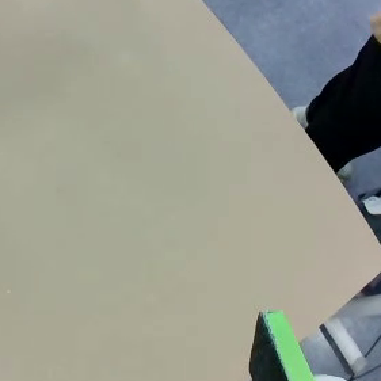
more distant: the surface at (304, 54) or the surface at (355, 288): surface at (304, 54)
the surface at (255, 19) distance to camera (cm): 189.8
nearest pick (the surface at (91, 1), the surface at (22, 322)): surface at (22, 322)
